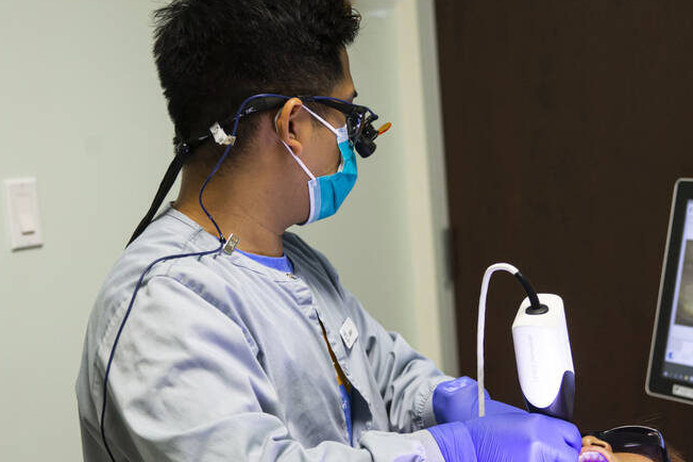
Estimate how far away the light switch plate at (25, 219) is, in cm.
210.2
